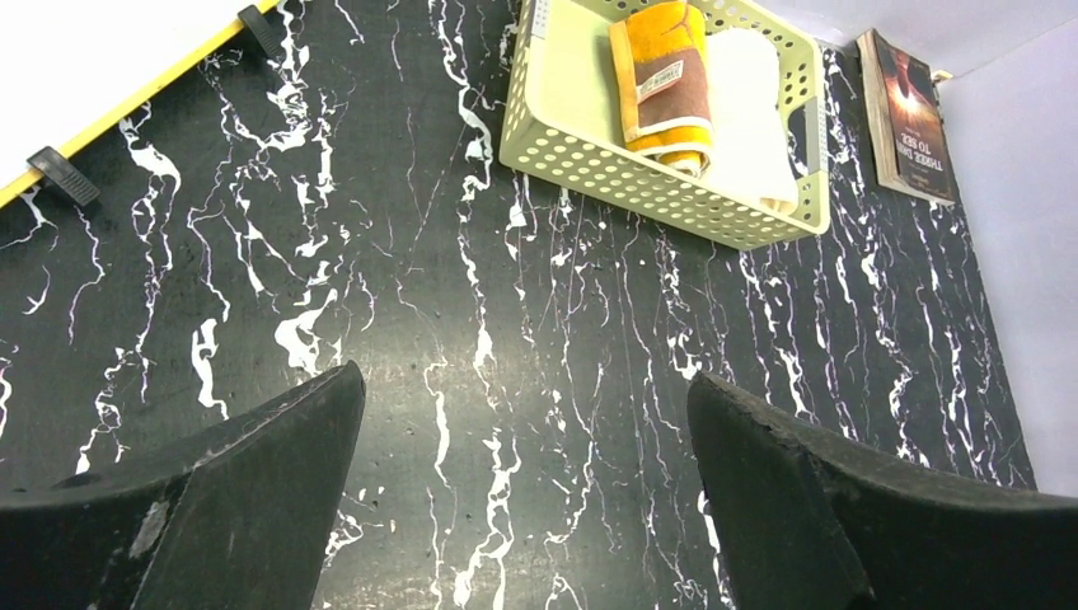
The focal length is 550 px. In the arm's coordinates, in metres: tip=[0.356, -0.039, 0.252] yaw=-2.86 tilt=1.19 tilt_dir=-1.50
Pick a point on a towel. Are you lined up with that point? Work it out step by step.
Towel: at (656, 41)
Spot straight below the gripper: (362, 424)
Offset right in the picture ≈ 0.208 m
Offset up in the picture ≈ 0.324 m
Picture right, in the arm's axes = (cos(yaw), sin(yaw)) = (cos(-2.86), sin(-2.86)) = (-0.961, -0.278)
Picture up, in the arm's axes = (-sin(yaw), cos(yaw)) = (0.278, -0.961)
Move = offset right · picture right + offset up · picture up = 0.208 · (-0.961, -0.278) + 0.324 · (0.278, -0.961) = (-0.110, -0.369) m
Target = tip + move = (0.356, -0.039) + (-0.110, -0.369) = (0.246, -0.408) m
Length of the move = √((-0.110)² + (-0.369)²) = 0.385 m
Lined up (within 0.02 m)? 0.385 ≥ 0.02, so no
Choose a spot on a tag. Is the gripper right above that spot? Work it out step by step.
Tag: at (660, 81)
Spot straight below the gripper: (362, 424)
Offset right in the picture ≈ 0.209 m
Offset up in the picture ≈ 0.284 m
Picture right, in the arm's axes = (cos(yaw), sin(yaw)) = (cos(-2.86), sin(-2.86)) = (-0.961, -0.278)
Picture up, in the arm's axes = (-sin(yaw), cos(yaw)) = (0.278, -0.961)
Move = offset right · picture right + offset up · picture up = 0.209 · (-0.961, -0.278) + 0.284 · (0.278, -0.961) = (-0.122, -0.331) m
Target = tip + move = (0.356, -0.039) + (-0.122, -0.331) = (0.234, -0.370) m
Length of the move = √((-0.122)² + (-0.331)²) = 0.353 m
Lined up (within 0.02 m)? 0.353 ≥ 0.02, so no
